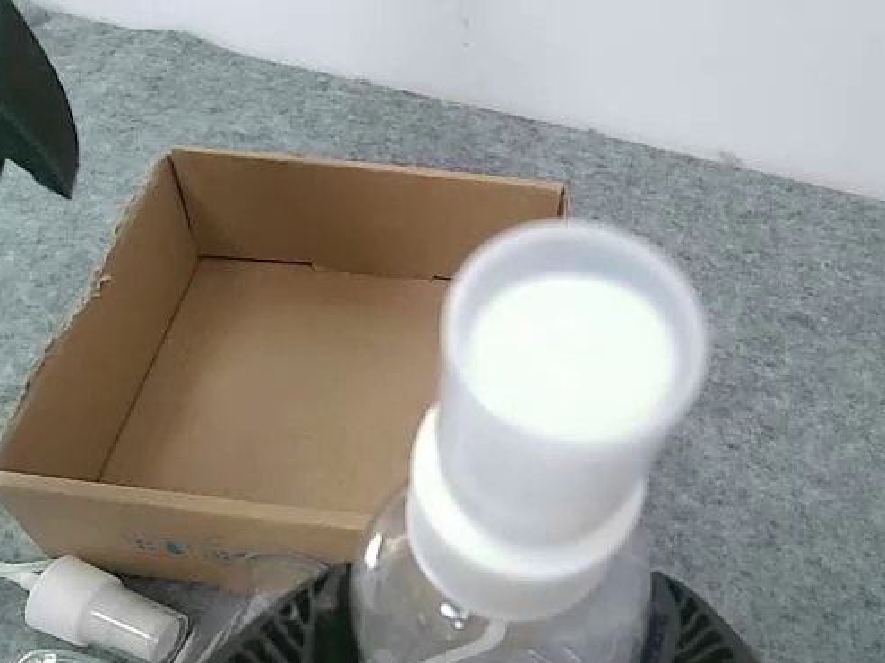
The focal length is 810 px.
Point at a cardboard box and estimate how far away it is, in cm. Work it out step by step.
Position in the image: (235, 389)
Edges: (130, 572), (371, 165)
Apparent size = √((371 - 130)² + (572 - 165)²) = 473 px
True size ≈ 16.1 cm
Depth = focal length × true size / apparent size = 810 × 16.1 / 473 = 27.6 cm
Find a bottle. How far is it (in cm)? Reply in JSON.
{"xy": [502, 577], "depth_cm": 8.7}
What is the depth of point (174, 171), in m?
0.304
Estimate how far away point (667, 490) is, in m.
0.276
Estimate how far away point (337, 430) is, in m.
0.291
